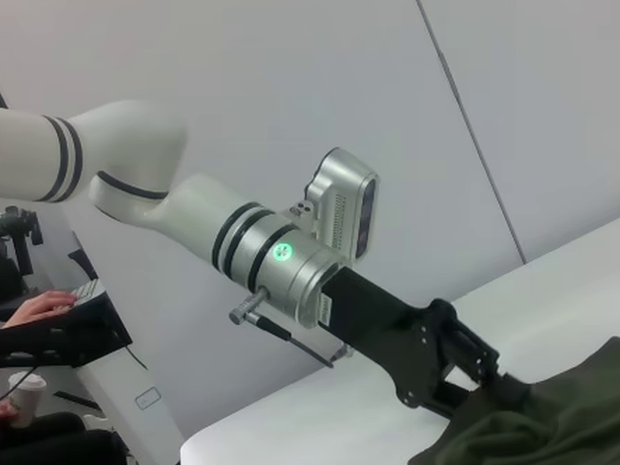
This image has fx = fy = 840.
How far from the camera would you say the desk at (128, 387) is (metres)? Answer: 1.804 m
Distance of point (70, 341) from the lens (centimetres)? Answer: 160.0 cm
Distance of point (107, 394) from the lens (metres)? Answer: 1.801 m
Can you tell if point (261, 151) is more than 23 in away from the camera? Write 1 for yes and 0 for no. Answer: 1
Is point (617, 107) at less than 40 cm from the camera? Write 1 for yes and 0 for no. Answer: 0
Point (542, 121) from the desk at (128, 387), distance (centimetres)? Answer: 119.5 cm
